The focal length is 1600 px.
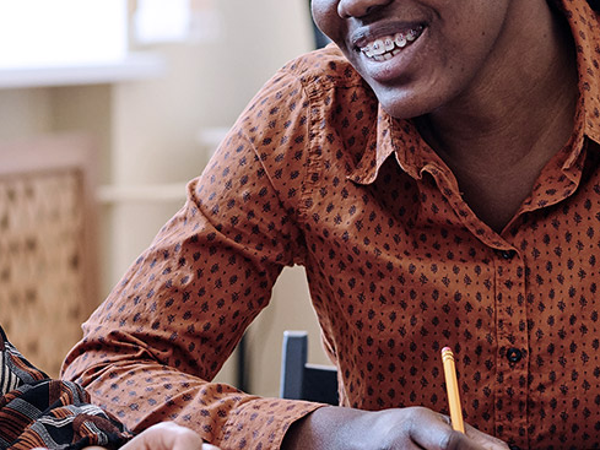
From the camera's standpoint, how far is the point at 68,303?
3.60 meters

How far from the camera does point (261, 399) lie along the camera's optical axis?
135 centimetres

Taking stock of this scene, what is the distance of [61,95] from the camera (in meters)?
3.62

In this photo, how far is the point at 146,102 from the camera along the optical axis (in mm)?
3756

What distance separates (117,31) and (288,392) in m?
2.06

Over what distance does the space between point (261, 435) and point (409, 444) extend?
0.56 feet

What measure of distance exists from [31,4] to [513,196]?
227 cm

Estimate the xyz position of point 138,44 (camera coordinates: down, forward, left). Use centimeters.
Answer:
(-41, 367, 37)

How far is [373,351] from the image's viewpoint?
5.01 feet

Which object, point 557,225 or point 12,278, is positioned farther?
point 12,278

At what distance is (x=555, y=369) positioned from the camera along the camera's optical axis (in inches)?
58.0

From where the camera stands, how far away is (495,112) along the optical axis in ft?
5.00

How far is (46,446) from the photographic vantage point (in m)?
1.32

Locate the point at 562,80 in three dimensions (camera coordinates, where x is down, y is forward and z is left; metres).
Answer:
(-0.14, 1.54, -0.25)

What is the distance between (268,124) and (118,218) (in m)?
2.17

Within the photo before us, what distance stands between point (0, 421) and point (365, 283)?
37cm

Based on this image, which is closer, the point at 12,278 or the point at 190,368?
the point at 190,368

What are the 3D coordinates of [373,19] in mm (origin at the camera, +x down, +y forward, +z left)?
(-188, 1455, -67)

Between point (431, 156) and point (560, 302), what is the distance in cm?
18

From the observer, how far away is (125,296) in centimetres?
150
